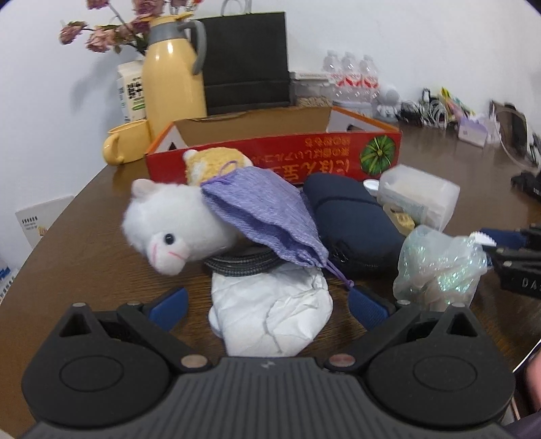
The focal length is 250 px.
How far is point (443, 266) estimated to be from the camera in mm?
118

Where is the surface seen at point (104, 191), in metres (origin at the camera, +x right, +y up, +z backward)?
(-0.274, 0.057, -0.356)

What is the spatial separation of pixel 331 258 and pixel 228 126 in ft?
1.24

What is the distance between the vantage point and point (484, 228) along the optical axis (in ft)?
0.71

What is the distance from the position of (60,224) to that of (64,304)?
0.605 ft

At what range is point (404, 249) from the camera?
0.451ft

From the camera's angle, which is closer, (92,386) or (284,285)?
(92,386)

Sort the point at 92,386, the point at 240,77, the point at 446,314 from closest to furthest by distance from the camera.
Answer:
the point at 92,386 → the point at 446,314 → the point at 240,77

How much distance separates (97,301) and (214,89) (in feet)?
1.91

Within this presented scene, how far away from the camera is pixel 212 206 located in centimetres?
15.5

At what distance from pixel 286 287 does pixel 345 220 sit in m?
0.07

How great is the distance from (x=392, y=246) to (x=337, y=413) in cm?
14.8

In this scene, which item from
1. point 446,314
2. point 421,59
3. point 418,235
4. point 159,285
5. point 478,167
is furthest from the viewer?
point 421,59

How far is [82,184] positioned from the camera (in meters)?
0.74

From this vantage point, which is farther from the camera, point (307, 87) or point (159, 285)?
point (307, 87)

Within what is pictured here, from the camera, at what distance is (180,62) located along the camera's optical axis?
1.359 ft

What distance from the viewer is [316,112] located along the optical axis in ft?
1.56

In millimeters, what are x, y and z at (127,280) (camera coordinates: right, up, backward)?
(-123, -47, -192)

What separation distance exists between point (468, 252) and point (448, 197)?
0.12 m

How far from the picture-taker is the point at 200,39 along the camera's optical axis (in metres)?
0.39

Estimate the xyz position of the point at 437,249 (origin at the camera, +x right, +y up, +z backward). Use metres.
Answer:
(0.100, -0.014, -0.125)

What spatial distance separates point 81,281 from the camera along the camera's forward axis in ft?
0.62

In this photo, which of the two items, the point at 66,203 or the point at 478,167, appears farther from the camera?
the point at 66,203
